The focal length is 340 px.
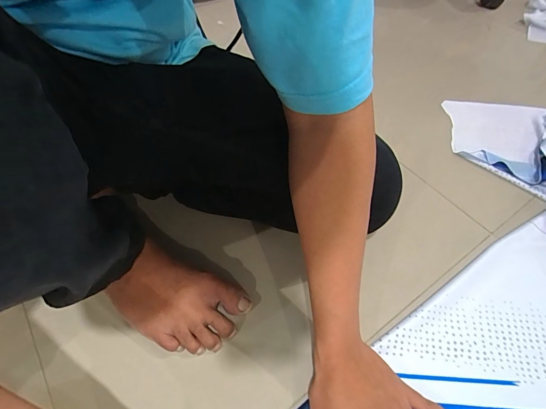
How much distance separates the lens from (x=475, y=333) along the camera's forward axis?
413 millimetres

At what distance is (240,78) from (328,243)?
245 mm

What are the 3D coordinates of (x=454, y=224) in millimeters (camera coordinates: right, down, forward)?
(285, 31, 514)

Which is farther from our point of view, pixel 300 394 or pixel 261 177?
pixel 261 177

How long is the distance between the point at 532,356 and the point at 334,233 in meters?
0.306

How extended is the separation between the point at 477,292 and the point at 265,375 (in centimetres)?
30.2

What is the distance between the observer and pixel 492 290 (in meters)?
0.449

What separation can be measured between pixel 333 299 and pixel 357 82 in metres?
0.212

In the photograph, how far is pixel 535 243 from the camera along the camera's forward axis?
18.84 inches

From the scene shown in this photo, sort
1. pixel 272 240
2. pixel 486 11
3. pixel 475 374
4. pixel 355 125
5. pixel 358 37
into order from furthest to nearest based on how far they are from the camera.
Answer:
pixel 486 11 → pixel 272 240 → pixel 475 374 → pixel 355 125 → pixel 358 37

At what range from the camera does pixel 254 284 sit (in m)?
0.477

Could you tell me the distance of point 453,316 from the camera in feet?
1.397

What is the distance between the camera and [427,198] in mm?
550

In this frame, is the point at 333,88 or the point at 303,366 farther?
the point at 303,366

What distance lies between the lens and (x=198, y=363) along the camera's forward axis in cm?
41.7

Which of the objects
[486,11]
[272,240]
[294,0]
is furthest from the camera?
[486,11]

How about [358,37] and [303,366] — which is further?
[303,366]

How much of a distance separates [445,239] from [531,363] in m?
0.183

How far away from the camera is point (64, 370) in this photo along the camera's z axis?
0.426 meters

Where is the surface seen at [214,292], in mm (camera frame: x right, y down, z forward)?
(-72, 113, 437)

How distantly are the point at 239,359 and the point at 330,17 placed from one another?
1.233 ft

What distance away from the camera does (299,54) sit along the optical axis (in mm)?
265

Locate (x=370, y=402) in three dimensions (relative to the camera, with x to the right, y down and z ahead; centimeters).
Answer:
(10.2, 20.7, 34.4)
